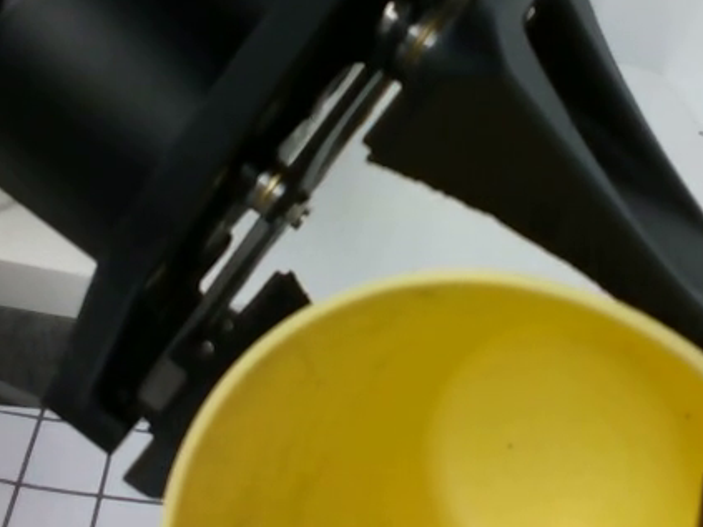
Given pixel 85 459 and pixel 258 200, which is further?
pixel 85 459

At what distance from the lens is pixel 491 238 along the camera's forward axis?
0.61m

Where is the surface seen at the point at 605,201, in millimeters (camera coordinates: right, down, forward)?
(36, -9, 143)

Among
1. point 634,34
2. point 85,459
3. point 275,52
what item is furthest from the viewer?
point 634,34

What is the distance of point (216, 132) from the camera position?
0.423 ft

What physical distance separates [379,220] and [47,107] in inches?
17.88

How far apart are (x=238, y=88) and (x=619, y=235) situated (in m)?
0.06

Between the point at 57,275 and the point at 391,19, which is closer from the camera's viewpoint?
the point at 391,19

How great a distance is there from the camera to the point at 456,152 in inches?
5.64

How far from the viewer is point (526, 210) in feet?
0.48

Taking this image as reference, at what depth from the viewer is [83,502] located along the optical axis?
43.6 cm

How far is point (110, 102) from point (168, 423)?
0.05m

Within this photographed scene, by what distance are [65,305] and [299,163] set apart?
404 millimetres

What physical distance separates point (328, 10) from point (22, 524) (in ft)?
1.16

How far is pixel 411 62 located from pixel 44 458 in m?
0.36

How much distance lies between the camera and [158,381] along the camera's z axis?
153 mm

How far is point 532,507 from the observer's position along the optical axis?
156 mm

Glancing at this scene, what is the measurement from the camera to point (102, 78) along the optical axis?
14.5 cm

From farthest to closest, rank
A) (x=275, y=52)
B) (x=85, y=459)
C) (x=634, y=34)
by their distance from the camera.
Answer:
(x=634, y=34) > (x=85, y=459) > (x=275, y=52)

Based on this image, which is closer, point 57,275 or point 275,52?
point 275,52

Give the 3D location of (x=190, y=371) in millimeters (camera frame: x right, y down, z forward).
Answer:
(-25, 17, 156)

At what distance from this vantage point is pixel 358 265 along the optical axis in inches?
21.86

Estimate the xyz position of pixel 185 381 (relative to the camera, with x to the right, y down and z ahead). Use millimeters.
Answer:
(-26, 18, 157)
